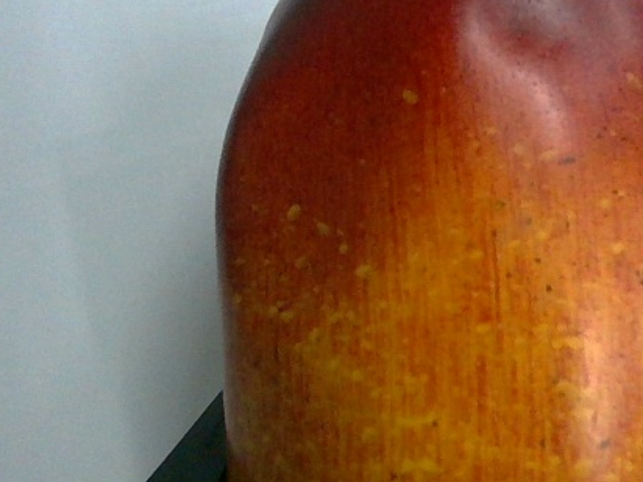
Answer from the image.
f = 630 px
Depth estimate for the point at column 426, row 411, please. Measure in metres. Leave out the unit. 0.055
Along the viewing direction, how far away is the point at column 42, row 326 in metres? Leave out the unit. 0.121
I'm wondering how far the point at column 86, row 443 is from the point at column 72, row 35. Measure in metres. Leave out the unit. 0.083
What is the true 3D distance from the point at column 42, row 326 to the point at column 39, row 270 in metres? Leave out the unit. 0.011
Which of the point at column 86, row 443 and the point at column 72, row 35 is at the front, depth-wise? point at column 86, row 443
